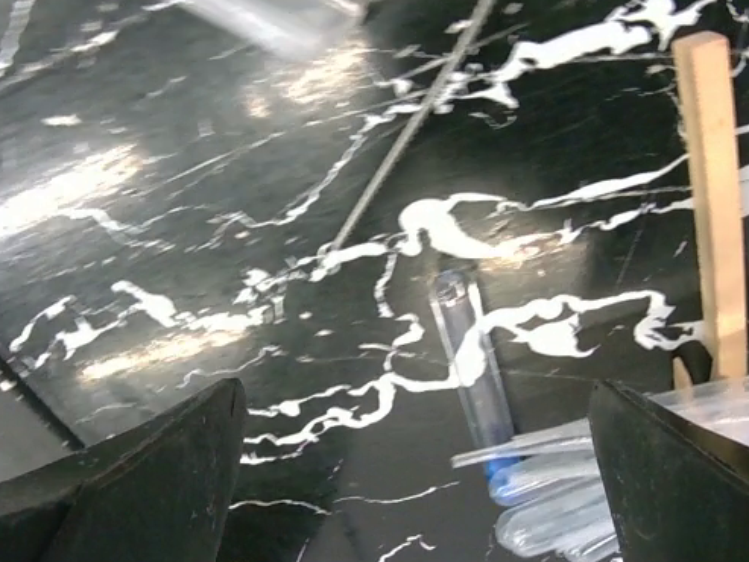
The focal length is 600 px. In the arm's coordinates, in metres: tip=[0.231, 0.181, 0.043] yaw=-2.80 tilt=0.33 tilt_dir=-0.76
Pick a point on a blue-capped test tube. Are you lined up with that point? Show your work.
Blue-capped test tube: at (458, 309)
Spot straight below the gripper: (434, 311)
Error right in the picture ≈ 0.007 m
Error up in the picture ≈ 0.001 m
Picture right, in the arm's axes = (cos(yaw), sin(yaw)) = (cos(-2.80), sin(-2.80)) = (-0.942, -0.335)
Picture up, in the arm's axes = (-sin(yaw), cos(yaw)) = (0.335, -0.942)
Move = error right · picture right + error up · picture up = 0.007 · (-0.942, -0.335) + 0.001 · (0.335, -0.942) = (-0.006, -0.003) m
Target = tip + move = (0.231, 0.181) + (-0.006, -0.003) = (0.225, 0.178) m
Distance to move = √((-0.006)² + (-0.003)²) = 0.007 m
Lined up (within 0.02 m)? 0.007 < 0.02, so yes
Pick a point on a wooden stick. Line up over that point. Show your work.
Wooden stick: at (701, 55)
Spot straight below the gripper: (434, 311)
Error right in the picture ≈ 0.057 m
Error up in the picture ≈ 0.075 m
Picture right, in the arm's axes = (cos(yaw), sin(yaw)) = (cos(-2.80), sin(-2.80)) = (-0.942, -0.335)
Picture up, in the arm's axes = (-sin(yaw), cos(yaw)) = (0.335, -0.942)
Move = error right · picture right + error up · picture up = 0.057 · (-0.942, -0.335) + 0.075 · (0.335, -0.942) = (-0.029, -0.090) m
Target = tip + move = (0.231, 0.181) + (-0.029, -0.090) = (0.202, 0.091) m
Distance to move = √((-0.029)² + (-0.090)²) = 0.095 m
Already lined up (within 0.02 m)? 0.095 ≥ 0.02, so no
